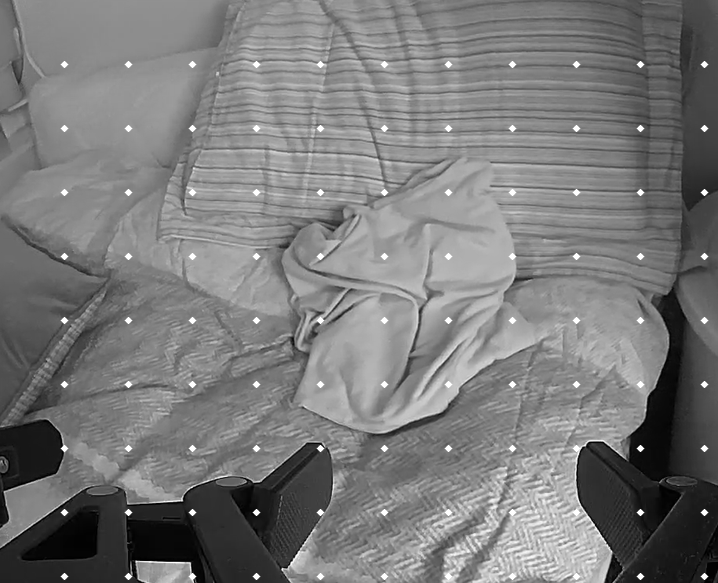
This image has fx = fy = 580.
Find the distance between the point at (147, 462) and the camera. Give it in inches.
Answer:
about 26.0 inches
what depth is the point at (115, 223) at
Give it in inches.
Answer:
about 36.5 inches
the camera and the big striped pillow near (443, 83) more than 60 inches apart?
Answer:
no
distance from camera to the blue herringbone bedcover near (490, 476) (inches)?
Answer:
about 19.6 inches
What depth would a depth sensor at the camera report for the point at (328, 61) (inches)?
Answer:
about 31.5 inches
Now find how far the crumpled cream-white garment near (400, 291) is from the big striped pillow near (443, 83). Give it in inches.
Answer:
about 11.0 inches
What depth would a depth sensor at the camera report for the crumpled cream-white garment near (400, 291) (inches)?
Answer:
about 27.1 inches
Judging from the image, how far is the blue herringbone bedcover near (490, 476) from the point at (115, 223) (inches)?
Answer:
about 29.2 inches
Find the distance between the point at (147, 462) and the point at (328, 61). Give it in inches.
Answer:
about 23.3 inches
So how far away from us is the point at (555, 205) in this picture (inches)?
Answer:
about 26.9 inches
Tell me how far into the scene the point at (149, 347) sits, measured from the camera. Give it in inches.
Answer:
about 30.8 inches
